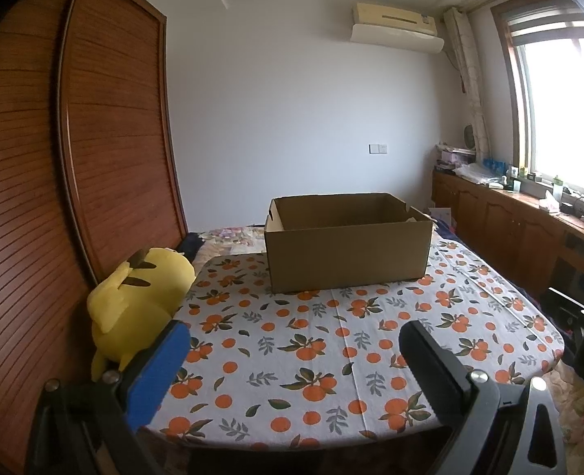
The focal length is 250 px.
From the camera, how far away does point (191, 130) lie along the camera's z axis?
1992 millimetres

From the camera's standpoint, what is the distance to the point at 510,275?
1.17 metres

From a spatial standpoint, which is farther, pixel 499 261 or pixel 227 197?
pixel 227 197

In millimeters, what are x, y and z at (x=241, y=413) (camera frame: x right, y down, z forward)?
(-58, 196, 226)

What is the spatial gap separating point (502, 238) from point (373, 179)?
4.157 feet

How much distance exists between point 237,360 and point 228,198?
2072 mm

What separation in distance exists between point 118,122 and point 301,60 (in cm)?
169.5

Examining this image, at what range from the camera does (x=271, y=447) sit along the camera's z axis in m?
0.19

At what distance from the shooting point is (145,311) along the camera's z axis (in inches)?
21.15

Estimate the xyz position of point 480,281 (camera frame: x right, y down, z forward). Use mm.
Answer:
(395, 86, 410)

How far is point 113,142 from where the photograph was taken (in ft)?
2.25

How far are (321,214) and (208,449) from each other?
0.56 m

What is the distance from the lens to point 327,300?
16.70 inches

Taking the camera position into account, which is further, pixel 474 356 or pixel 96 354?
pixel 96 354

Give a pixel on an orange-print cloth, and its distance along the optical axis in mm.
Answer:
(339,347), 317 mm

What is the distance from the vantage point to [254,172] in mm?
2156

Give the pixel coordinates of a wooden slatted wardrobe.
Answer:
(74, 184)

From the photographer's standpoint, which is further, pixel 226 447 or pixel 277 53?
pixel 277 53

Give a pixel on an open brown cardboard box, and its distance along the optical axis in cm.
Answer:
(347,245), 41.7 cm

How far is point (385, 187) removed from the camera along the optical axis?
221.1cm

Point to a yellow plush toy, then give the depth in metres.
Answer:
(135, 298), 0.544 metres
